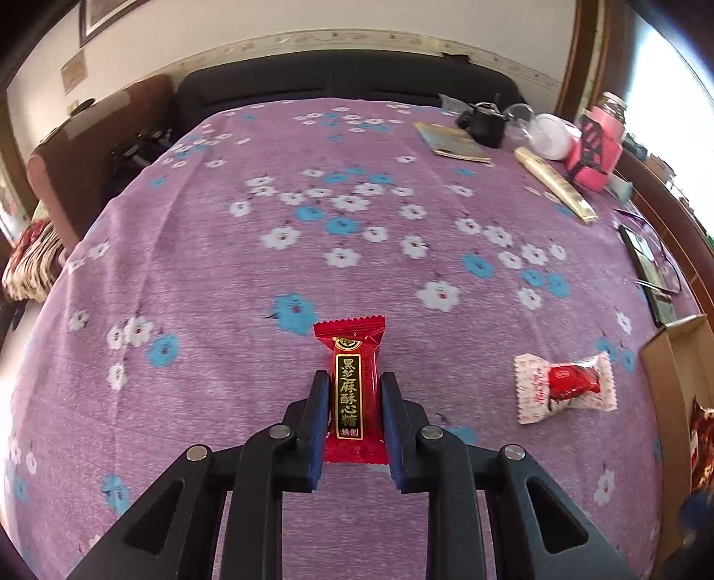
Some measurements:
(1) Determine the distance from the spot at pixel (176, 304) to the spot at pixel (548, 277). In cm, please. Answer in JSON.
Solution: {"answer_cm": 26.9}
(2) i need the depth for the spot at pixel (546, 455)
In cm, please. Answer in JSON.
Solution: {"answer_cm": 10.4}
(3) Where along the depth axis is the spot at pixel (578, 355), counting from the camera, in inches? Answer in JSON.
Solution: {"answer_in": 5.4}
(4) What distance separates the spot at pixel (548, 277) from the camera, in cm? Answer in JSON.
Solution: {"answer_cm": 17.5}
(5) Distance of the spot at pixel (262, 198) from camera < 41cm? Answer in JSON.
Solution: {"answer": true}
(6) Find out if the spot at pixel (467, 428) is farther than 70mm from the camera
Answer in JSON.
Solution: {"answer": true}
